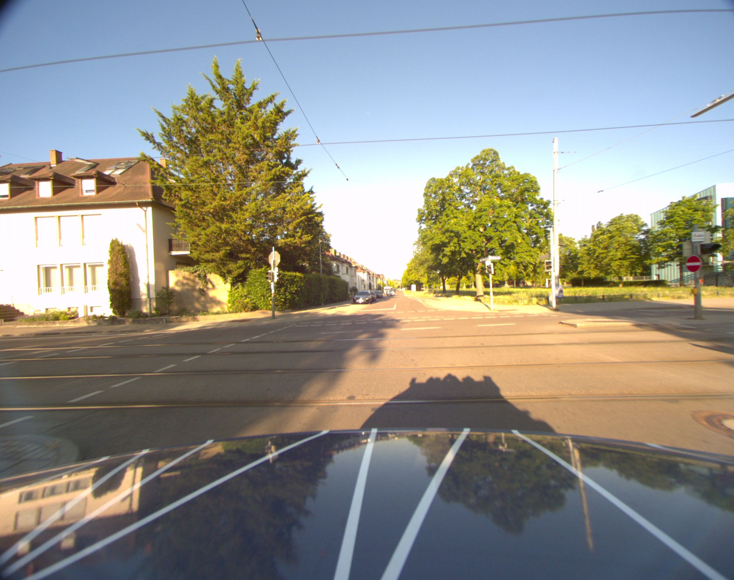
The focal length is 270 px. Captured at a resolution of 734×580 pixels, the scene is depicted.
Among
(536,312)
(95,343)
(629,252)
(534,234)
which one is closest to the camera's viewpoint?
(95,343)

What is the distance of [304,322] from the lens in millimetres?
15784

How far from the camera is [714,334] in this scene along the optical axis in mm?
7500

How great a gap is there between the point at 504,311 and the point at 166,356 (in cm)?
1661

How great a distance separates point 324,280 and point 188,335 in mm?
16072

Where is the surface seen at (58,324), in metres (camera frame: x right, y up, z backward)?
(-17.67, -2.02, -16.25)

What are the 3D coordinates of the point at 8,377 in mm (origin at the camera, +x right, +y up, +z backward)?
(-7919, -1941, -6286)

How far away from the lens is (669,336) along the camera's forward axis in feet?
24.6

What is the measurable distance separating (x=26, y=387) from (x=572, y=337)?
12983 mm

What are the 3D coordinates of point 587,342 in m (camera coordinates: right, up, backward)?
(6.03, -1.43, -7.27)

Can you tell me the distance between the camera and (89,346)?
10048mm

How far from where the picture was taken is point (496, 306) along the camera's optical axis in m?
18.9

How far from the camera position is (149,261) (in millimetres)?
17877

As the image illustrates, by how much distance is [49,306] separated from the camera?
18516 mm

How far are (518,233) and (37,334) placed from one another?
28107 mm

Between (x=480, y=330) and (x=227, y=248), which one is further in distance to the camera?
(x=227, y=248)

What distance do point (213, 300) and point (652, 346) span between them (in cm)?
2106

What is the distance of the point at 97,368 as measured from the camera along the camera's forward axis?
22.1ft

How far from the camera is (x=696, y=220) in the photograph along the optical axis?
28.1 metres

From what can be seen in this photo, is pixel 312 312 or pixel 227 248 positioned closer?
pixel 227 248

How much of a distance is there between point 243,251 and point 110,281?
25.8 feet

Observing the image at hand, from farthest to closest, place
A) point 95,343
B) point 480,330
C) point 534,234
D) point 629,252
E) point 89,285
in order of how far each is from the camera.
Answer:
point 629,252, point 534,234, point 89,285, point 95,343, point 480,330
